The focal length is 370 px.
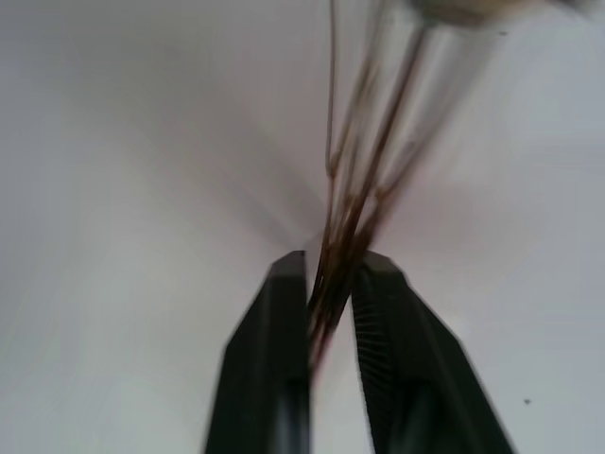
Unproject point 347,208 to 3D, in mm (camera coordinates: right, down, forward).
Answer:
(13, -4, 93)

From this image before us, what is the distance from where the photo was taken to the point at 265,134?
0.10 meters

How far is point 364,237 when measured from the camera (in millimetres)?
92

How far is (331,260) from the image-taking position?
95 millimetres

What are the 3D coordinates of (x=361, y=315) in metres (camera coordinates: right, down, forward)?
(0.015, 0.020, 0.082)

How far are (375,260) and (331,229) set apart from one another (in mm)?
18

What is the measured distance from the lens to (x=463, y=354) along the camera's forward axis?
6.9cm

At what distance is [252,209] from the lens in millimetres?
107

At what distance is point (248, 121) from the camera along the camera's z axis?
0.326 feet

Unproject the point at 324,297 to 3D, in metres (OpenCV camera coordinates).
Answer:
(0.008, 0.020, 0.099)

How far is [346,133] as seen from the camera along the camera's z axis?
8.9 cm

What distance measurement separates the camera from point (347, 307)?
0.335 feet

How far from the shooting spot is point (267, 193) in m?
0.10
